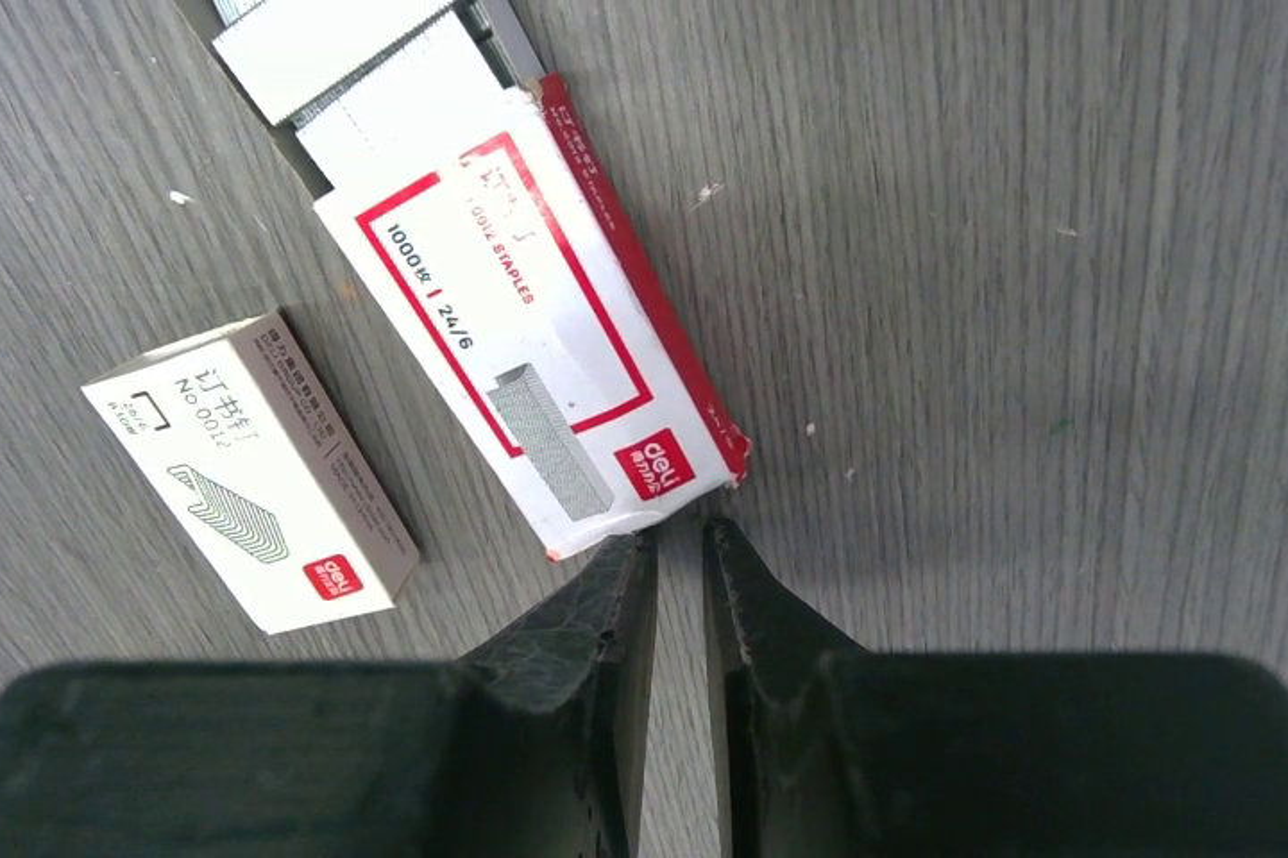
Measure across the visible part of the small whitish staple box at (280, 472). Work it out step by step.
True span: about 3.3 cm
Endpoints: (184, 528), (348, 433)
Span in pixels = sqrt((348 - 184)^2 + (528 - 433)^2) = 190 px
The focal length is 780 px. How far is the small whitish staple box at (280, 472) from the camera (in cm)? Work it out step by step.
Distance from the camera = focal length * true span / span in pixels = 780 * 3.3 / 190 = 13.5 cm
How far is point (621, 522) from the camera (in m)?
0.128
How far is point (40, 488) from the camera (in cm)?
15.6
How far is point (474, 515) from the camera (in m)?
0.152
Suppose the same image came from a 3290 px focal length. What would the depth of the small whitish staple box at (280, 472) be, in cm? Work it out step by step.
Distance from the camera = focal length * true span / span in pixels = 3290 * 3.3 / 190 = 57.1 cm
